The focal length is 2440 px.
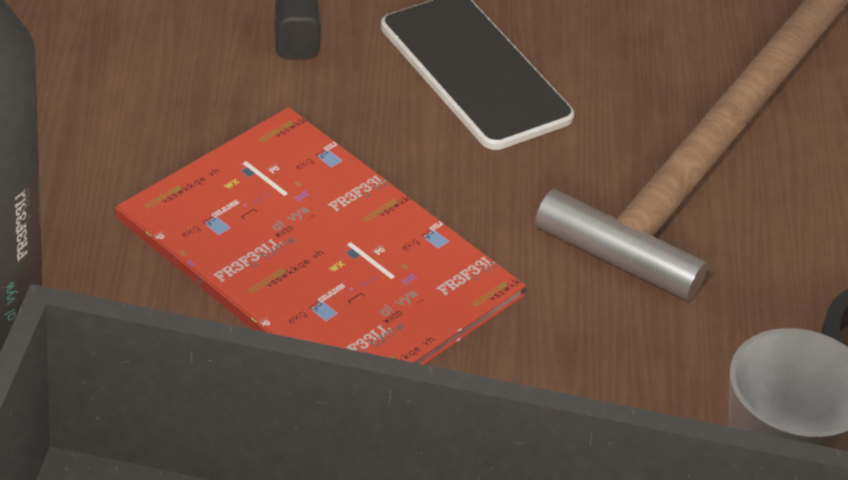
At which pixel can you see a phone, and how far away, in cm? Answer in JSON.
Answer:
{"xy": [477, 72], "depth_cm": 166.0}

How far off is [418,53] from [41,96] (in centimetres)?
25.7

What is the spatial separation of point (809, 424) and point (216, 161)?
41.6cm

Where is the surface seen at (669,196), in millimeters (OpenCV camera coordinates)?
(157, -28, 1566)

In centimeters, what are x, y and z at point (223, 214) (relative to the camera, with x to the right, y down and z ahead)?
(-12.6, -1.6, 153.7)

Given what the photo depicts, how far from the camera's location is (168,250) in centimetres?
151.1

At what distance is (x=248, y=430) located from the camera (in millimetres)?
1355

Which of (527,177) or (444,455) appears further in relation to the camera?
(527,177)

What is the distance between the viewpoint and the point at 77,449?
139.5cm

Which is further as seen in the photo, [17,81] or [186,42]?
[186,42]

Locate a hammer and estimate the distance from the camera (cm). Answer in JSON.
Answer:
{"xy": [685, 168], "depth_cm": 158.4}

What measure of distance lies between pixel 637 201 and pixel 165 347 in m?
0.373

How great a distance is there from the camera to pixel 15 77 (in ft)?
4.169

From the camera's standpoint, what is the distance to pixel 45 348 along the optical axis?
133.6cm

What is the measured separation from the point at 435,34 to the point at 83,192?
0.283m

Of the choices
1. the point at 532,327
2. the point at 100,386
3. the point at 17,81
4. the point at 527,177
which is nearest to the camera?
the point at 17,81

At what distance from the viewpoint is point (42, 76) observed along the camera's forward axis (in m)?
1.630

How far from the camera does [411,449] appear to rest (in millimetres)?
1339

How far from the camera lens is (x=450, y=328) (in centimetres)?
148.3
